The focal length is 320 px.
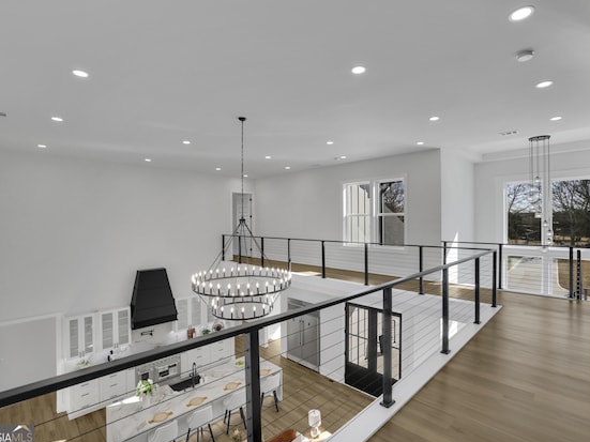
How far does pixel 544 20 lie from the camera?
7.01ft

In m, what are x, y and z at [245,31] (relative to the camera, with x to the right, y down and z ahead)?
(-0.35, -1.35, 2.30)

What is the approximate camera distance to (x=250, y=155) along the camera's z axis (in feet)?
21.7

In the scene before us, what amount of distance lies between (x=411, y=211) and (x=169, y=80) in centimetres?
499

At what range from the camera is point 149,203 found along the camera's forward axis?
8.06 m

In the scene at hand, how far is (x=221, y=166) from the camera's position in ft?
26.0

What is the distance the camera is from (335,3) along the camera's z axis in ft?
6.53

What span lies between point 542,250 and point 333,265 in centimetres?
439

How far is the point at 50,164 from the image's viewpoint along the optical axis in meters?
6.80

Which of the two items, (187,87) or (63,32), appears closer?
(63,32)

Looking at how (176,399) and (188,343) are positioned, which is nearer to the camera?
(188,343)

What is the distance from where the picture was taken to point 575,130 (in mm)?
5043

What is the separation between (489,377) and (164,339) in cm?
755

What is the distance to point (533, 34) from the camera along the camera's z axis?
2.28 m

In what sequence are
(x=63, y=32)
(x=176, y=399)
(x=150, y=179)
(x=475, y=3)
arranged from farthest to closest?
(x=150, y=179) > (x=176, y=399) > (x=63, y=32) > (x=475, y=3)

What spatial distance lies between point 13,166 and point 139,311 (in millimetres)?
3822

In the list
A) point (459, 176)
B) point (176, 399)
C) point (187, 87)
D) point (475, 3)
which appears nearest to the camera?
point (475, 3)

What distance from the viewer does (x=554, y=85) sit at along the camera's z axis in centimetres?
313

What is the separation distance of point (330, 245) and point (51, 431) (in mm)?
6389

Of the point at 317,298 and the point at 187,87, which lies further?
the point at 317,298

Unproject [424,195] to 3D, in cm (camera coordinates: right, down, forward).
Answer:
(255, -50, 620)

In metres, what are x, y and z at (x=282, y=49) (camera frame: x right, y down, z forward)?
(-0.10, -1.35, 2.54)

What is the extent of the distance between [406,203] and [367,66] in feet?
13.8
